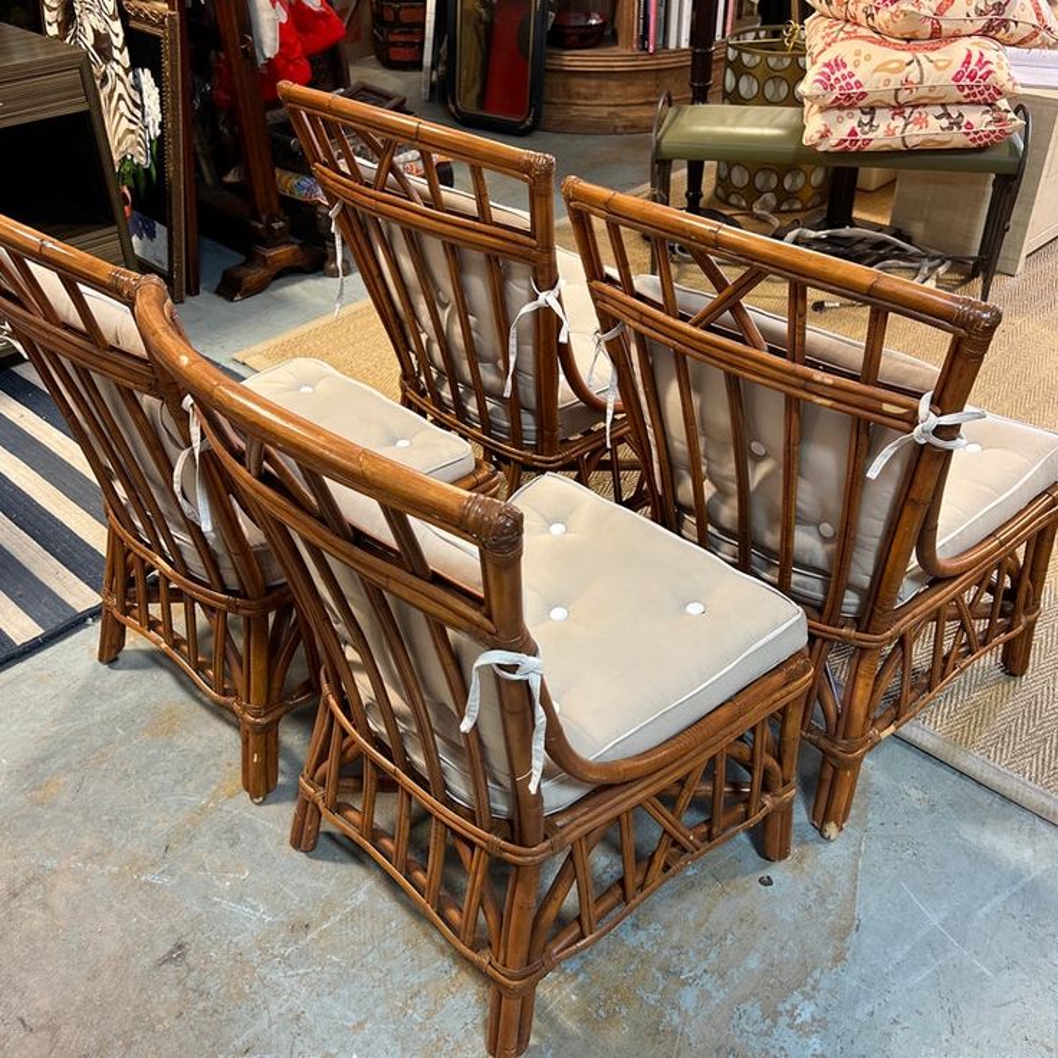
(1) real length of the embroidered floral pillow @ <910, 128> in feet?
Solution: 1.4 ft
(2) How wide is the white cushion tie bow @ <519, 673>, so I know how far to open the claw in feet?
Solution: 0.3 ft
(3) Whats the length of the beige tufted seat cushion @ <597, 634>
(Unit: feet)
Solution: 1.7 ft
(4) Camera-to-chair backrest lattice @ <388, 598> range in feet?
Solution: 5.6 ft
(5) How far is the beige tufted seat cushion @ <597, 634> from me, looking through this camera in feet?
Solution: 6.4 ft
